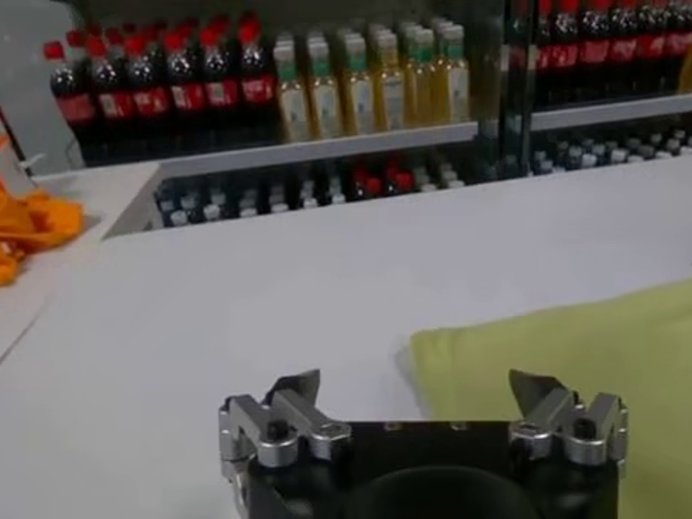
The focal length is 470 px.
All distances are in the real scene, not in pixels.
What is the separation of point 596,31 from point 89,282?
1077mm

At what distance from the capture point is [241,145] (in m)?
1.010

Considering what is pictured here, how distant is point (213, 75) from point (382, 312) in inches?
29.75

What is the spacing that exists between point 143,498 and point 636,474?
0.853ft

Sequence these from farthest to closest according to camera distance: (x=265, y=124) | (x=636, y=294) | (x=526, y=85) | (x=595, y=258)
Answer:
(x=265, y=124) > (x=526, y=85) > (x=595, y=258) > (x=636, y=294)

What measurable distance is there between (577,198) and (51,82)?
3.110 ft

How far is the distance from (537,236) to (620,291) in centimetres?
10.5

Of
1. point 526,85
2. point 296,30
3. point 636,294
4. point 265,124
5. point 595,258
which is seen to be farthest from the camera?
point 296,30

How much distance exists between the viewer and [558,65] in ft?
3.270

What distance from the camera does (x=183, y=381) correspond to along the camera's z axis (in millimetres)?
331

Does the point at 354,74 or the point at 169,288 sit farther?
the point at 354,74

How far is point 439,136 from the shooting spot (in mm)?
1018

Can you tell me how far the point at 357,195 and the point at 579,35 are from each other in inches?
23.88

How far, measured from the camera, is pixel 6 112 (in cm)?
95.9

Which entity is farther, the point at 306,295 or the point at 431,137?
the point at 431,137

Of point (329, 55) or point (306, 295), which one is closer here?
point (306, 295)

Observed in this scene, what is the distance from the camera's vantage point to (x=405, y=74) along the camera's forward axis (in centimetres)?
99.0

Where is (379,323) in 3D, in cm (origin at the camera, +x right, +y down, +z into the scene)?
(2.7, 5.0, 35.8)

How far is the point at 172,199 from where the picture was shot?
1.162 metres

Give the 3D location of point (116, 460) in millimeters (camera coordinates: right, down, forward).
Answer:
(-133, 117, 281)

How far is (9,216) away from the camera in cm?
54.8

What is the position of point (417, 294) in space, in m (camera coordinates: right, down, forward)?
(0.061, 0.029, 0.386)

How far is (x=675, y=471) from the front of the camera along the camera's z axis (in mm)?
220
